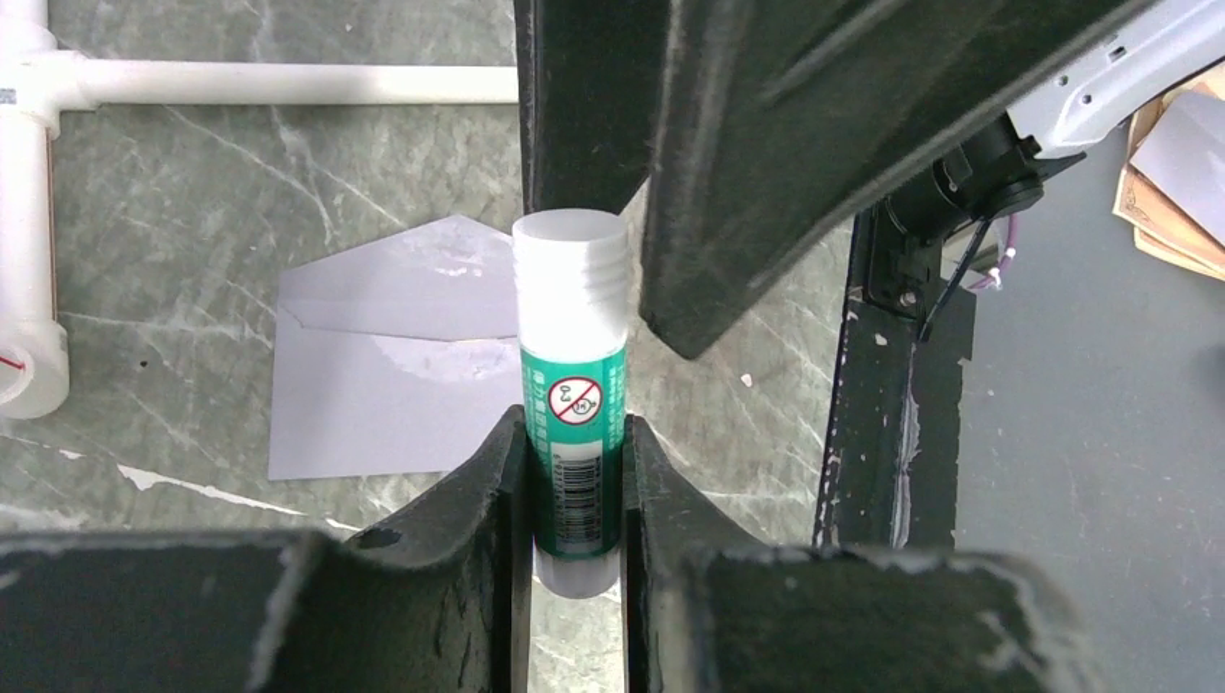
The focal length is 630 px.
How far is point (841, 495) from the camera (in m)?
0.46
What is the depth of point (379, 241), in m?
0.41
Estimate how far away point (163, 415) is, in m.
0.36
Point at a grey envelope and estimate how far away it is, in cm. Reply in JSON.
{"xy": [1180, 155], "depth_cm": 66.6}
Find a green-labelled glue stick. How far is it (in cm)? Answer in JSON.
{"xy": [572, 241], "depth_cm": 9.7}
